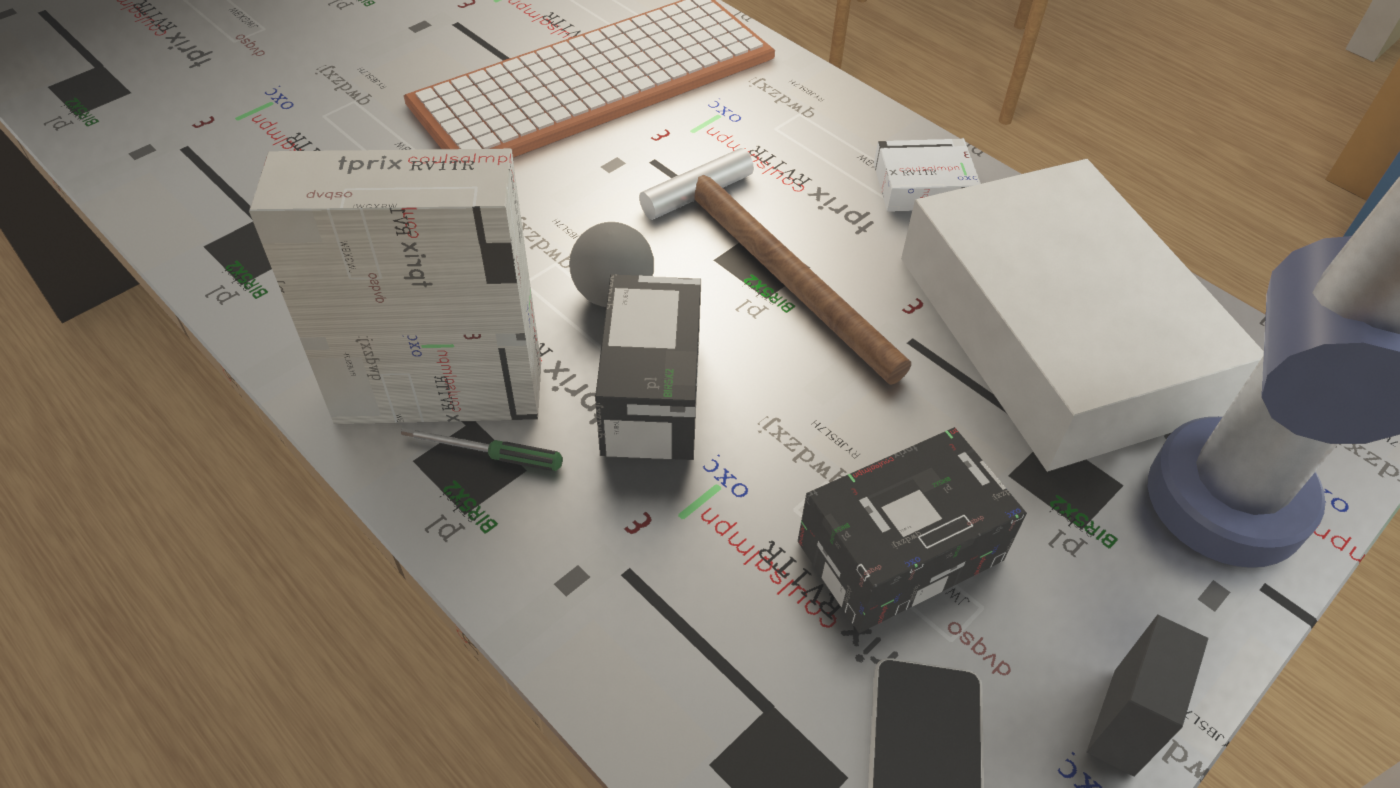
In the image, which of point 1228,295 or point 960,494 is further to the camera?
point 1228,295

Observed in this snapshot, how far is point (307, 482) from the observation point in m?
1.676

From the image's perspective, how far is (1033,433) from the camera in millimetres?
804

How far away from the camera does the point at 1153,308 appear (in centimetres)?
81.3

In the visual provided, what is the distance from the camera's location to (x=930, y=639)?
2.336 ft

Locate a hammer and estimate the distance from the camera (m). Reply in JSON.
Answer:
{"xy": [773, 255], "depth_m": 0.906}

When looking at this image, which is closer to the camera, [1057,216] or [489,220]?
[489,220]

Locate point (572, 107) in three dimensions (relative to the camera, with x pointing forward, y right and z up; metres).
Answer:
(1.037, -0.123, 0.277)

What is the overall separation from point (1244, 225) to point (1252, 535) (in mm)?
1606

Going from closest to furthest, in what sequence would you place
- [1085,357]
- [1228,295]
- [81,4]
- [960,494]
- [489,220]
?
[489,220] → [960,494] → [1085,357] → [1228,295] → [81,4]

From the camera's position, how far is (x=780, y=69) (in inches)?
43.86

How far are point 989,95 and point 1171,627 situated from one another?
76.16 inches

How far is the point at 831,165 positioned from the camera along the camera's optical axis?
40.09 inches

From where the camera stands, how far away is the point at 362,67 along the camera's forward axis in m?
1.098

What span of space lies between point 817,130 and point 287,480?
3.484 ft

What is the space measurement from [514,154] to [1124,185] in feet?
5.169

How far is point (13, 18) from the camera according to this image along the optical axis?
1.138 metres

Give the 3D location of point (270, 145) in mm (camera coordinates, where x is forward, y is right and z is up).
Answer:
(1016, -408, 236)

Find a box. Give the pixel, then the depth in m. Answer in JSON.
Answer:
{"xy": [405, 281], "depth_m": 0.698}
